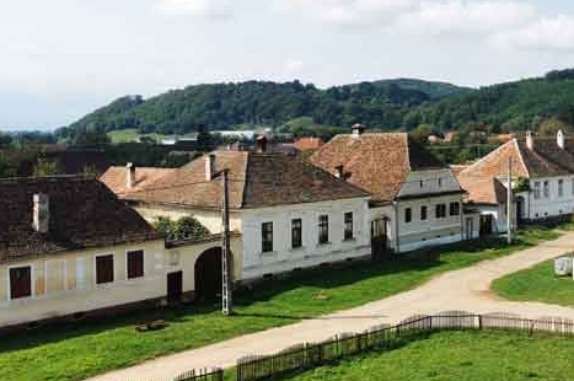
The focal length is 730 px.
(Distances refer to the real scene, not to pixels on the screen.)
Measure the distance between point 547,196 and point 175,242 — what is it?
39914mm

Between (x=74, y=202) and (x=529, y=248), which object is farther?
(x=529, y=248)

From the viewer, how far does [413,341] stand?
2691cm

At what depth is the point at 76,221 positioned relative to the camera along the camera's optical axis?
30.7 m

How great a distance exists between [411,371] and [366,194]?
20.8 metres

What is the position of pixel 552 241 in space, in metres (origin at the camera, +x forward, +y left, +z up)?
(51.67, -18.81, -3.62)

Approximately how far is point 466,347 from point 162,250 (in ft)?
45.8

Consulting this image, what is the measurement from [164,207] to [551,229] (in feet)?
108

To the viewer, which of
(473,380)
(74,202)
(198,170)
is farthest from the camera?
(198,170)

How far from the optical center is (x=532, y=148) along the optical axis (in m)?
65.3

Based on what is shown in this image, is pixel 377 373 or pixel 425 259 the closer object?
pixel 377 373

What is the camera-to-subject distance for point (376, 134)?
171 feet

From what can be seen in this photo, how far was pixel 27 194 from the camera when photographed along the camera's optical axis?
101 ft

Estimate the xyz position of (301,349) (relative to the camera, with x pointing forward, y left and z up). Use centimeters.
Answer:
(2358, -48, -518)

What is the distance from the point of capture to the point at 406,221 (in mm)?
46981

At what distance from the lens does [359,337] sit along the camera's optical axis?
82.8ft

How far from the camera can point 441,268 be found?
137 feet

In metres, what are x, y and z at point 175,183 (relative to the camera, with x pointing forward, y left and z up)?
(41.51, 6.38, 0.38)

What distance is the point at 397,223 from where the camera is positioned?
4619 centimetres

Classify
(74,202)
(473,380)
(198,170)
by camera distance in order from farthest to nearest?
(198,170) > (74,202) > (473,380)

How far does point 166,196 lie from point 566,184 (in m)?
39.4

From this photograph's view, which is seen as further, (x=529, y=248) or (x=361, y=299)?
(x=529, y=248)

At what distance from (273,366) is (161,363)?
13.8 ft
